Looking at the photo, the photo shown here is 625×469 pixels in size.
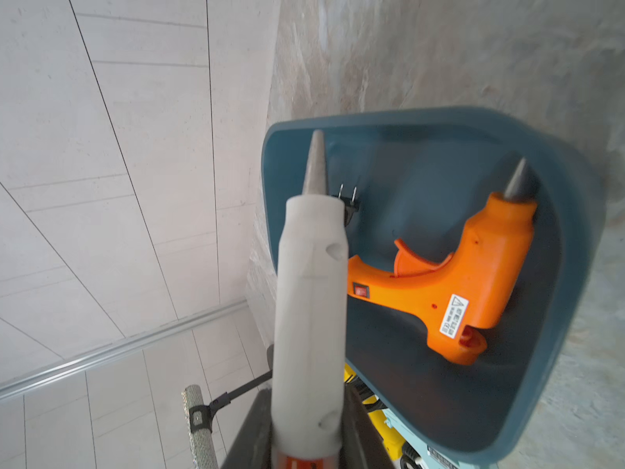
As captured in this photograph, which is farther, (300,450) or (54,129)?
(54,129)

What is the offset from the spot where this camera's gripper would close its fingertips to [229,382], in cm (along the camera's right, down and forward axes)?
(-23.7, 34.5, 64.0)

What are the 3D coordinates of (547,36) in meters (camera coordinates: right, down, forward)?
(0.106, -0.083, 0.127)

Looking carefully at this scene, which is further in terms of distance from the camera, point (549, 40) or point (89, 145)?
point (89, 145)

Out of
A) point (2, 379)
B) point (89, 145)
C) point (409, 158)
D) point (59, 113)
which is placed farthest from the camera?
point (2, 379)

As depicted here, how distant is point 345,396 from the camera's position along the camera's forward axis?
0.083 m

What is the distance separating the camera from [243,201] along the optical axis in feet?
1.770

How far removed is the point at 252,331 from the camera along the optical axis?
0.827 m

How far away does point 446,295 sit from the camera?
0.177 meters

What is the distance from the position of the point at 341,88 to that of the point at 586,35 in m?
0.162

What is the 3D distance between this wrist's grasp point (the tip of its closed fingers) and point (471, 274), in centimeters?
12.4

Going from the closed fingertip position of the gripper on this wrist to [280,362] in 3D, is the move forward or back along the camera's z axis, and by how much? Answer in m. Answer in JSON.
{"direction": "back", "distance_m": 0.021}

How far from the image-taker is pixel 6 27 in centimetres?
23.4

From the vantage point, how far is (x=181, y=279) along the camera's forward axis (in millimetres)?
633

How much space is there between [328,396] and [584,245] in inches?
3.72

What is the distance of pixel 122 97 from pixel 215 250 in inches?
13.89

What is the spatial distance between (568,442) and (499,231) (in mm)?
125

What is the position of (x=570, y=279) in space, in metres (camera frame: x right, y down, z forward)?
(0.090, 0.015, 0.094)

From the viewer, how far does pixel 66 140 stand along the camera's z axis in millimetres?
317

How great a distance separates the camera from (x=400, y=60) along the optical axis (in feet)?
0.624

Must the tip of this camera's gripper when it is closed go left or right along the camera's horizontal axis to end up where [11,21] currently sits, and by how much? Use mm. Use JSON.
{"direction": "left", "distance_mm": 264}

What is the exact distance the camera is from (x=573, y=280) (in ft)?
0.309

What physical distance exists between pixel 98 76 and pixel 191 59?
101 mm

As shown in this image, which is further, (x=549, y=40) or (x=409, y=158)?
(x=409, y=158)

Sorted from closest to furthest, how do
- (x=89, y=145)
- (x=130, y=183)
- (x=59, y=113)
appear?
(x=59, y=113), (x=89, y=145), (x=130, y=183)

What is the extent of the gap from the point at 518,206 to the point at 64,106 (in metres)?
0.433

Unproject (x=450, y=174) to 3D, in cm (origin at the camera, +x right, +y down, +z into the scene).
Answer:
(8.9, -3.5, 17.4)
